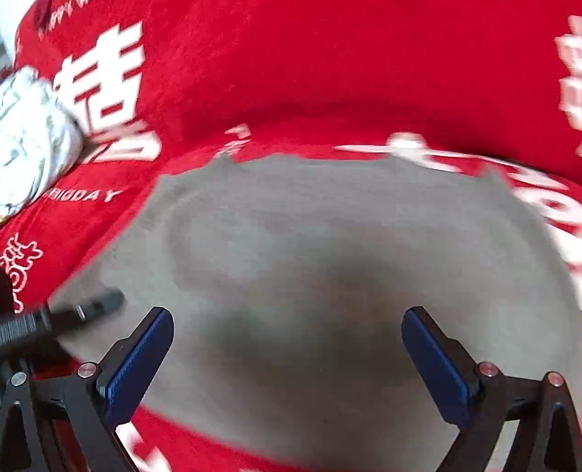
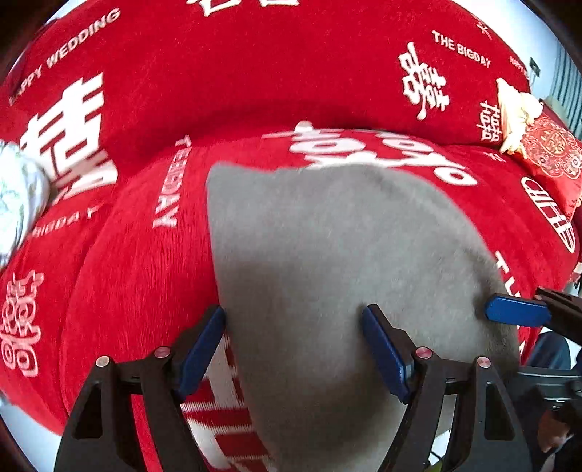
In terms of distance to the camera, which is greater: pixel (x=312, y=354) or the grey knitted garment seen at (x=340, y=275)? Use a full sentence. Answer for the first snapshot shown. As for pixel (x=312, y=354) and the grey knitted garment seen at (x=340, y=275), the farther away is the grey knitted garment seen at (x=340, y=275).
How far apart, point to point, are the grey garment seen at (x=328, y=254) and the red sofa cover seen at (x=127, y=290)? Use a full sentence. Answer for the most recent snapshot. Going straight from the grey garment seen at (x=328, y=254) to the red sofa cover seen at (x=127, y=290) covers 0.184 m.
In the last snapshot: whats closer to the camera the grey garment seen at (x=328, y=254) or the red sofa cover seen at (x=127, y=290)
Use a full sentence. Comparing how far the grey garment seen at (x=328, y=254) and the red sofa cover seen at (x=127, y=290) are from the camera, the nearer is the grey garment.
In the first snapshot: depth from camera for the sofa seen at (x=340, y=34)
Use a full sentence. The picture puts the sofa seen at (x=340, y=34) at a depth of 0.262 m.
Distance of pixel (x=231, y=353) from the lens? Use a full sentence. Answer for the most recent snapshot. By my estimate, pixel (x=231, y=353) is 0.142 m from the camera.
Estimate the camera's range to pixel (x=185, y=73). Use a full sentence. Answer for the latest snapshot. From where the picture was taken, pixel (x=185, y=73) is about 0.280 m away.
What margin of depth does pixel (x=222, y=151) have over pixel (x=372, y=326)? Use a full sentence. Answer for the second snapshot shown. The extra depth of pixel (x=222, y=151) over pixel (x=372, y=326) is 0.259 m.
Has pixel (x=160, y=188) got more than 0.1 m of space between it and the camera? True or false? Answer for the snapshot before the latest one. true
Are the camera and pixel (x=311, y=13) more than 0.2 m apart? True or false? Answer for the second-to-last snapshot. true
